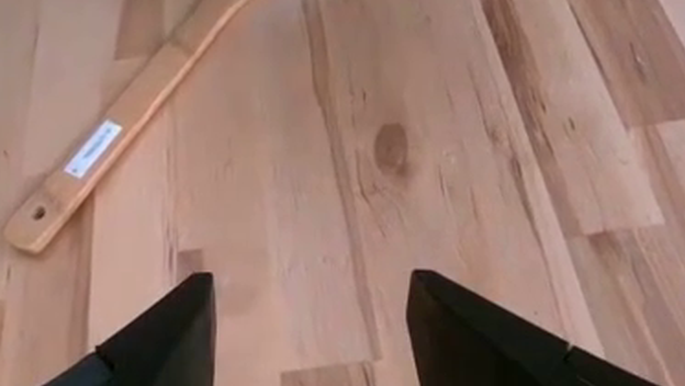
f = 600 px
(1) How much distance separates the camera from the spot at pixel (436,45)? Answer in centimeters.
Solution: Approx. 33.4 centimeters.
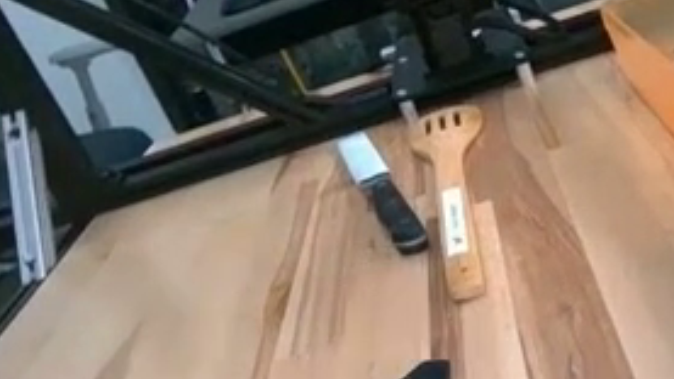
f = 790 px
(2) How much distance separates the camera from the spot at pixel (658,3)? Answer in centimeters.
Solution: Approx. 59.6 centimeters.
